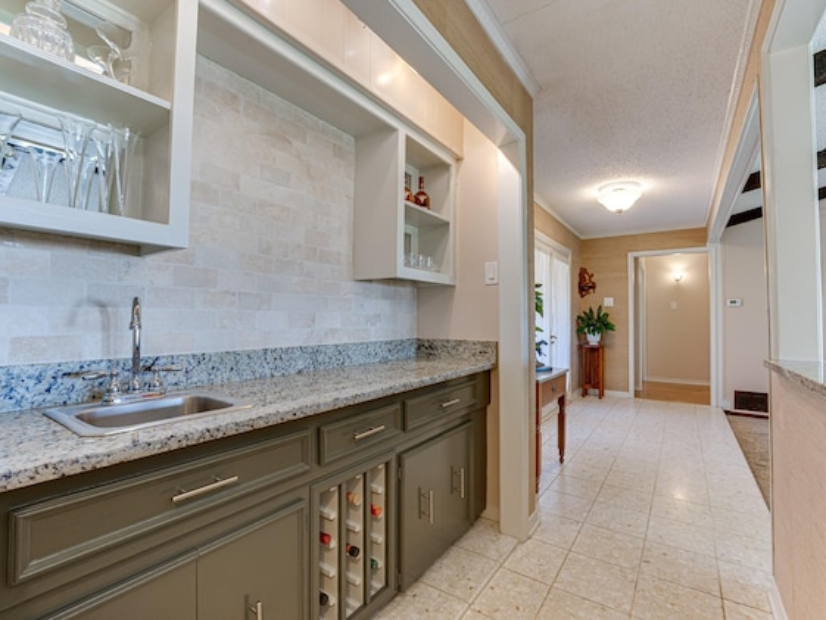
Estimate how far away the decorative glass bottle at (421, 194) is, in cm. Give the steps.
Endpoints: (422, 176), (422, 207)
Actual span ~ 18.0 cm
Span in pixels = 207 - 176 = 31 px
Focal length ~ 400 px
Depth = focal length * actual span / span in pixels = 400 * 18.0 / 31 = 232.3 cm
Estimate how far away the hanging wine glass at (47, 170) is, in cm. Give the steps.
Endpoints: (50, 148), (37, 201)
Actual span ~ 14.4 cm
Span in pixels = sqrt((50 - 37)**2 + (201 - 148)**2) = 55 px
Depth = focal length * actual span / span in pixels = 400 * 14.4 / 55 = 104.7 cm
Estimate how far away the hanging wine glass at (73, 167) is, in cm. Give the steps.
Endpoints: (74, 118), (74, 208)
Actual span ~ 24.6 cm
Span in pixels = 208 - 118 = 90 px
Depth = focal length * actual span / span in pixels = 400 * 24.6 / 90 = 109.3 cm
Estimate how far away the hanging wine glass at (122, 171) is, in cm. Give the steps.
Endpoints: (117, 127), (124, 215)
Actual span ~ 26.0 cm
Span in pixels = sqrt((124 - 117)**2 + (215 - 127)**2) = 88 px
Depth = focal length * actual span / span in pixels = 400 * 26.0 / 88 = 118.2 cm
